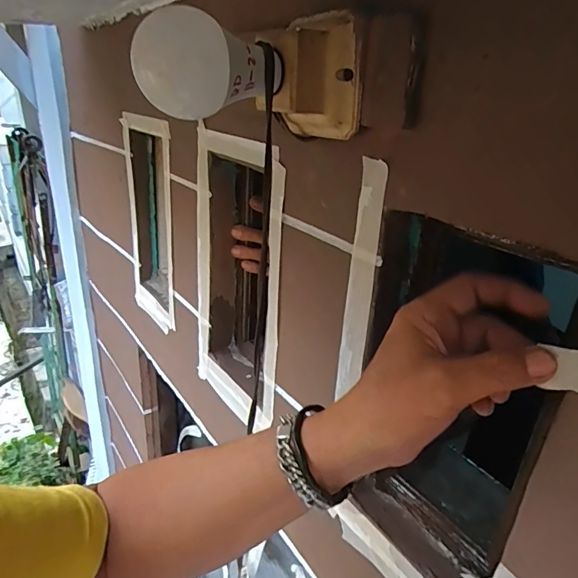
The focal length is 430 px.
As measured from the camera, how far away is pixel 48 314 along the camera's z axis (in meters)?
2.56

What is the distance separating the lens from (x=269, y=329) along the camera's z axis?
500 mm

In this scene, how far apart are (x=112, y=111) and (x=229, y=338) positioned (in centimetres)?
75.3

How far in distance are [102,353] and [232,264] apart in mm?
882

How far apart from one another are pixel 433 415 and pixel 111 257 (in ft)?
3.73

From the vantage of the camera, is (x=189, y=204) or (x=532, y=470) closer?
(x=532, y=470)

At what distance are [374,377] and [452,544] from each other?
243mm

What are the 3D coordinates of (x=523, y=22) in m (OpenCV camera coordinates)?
(0.150, -0.171, 0.269)

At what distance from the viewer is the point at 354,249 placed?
0.35 metres

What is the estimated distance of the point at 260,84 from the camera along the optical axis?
288mm

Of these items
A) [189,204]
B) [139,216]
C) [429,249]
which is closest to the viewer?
[429,249]

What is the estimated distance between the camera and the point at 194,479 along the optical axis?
29.6cm

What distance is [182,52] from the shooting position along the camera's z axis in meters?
0.24

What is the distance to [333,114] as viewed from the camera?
12.04 inches

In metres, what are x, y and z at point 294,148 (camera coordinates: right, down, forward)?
(0.005, -0.128, 0.388)

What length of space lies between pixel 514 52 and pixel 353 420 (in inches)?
10.34

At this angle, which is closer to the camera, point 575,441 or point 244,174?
point 575,441

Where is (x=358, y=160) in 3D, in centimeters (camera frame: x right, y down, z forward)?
(5.3, -9.7, 32.5)

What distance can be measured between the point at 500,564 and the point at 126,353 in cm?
118.9

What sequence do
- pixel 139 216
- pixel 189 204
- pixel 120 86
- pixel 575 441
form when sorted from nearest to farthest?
pixel 575 441, pixel 189 204, pixel 139 216, pixel 120 86

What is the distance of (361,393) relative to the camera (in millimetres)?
256

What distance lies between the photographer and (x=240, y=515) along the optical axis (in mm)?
281
